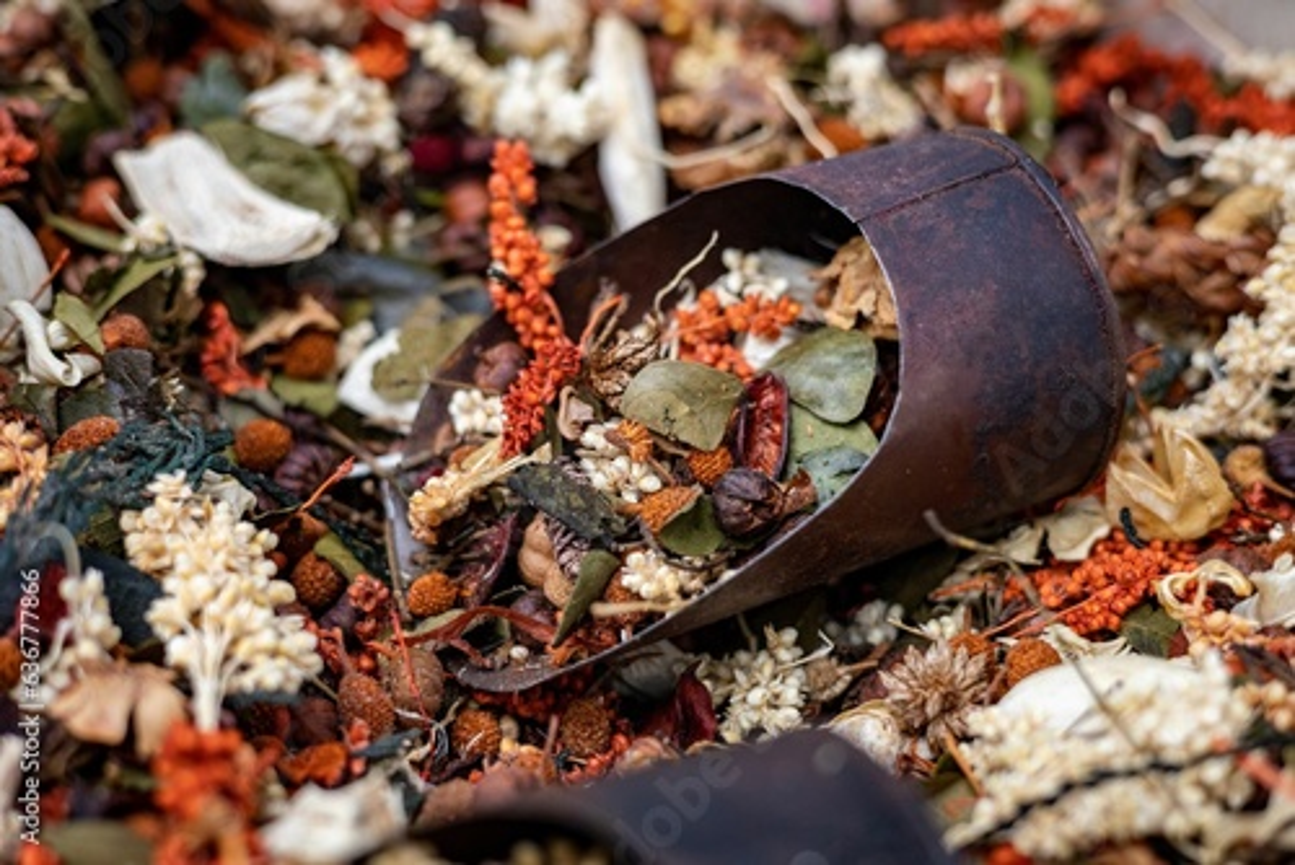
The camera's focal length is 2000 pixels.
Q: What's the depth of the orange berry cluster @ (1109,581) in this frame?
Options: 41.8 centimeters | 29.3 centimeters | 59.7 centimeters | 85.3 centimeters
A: 41.8 centimeters
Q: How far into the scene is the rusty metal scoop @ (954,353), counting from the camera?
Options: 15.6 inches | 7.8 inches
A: 15.6 inches
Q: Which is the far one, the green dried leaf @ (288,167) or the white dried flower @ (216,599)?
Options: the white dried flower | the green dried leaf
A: the green dried leaf
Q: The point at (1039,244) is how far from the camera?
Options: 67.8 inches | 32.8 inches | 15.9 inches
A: 15.9 inches
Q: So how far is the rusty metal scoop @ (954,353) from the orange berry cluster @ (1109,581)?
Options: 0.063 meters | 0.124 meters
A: 0.063 meters
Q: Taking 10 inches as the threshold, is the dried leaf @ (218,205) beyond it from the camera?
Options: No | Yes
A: Yes
